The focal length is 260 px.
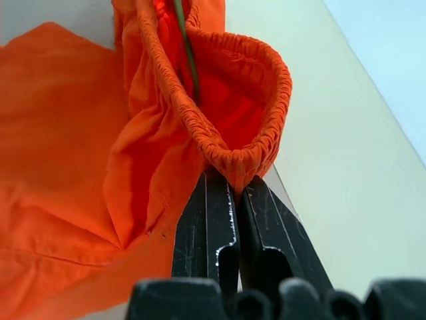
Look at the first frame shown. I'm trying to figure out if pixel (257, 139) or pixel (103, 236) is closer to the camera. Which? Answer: pixel (257, 139)
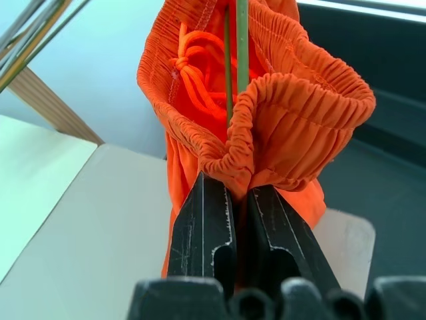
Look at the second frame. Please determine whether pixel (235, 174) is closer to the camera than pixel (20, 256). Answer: yes
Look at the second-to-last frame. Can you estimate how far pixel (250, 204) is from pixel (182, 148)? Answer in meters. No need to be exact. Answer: 0.06 m
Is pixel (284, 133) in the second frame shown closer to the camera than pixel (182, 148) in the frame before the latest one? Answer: yes
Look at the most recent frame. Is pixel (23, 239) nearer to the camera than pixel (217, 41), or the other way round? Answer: pixel (217, 41)
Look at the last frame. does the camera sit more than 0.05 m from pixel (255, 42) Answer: yes
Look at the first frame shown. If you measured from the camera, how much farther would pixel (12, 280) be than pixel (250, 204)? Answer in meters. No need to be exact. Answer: 0.11 m
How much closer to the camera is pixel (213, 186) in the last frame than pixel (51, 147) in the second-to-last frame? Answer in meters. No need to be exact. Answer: 0.16 m
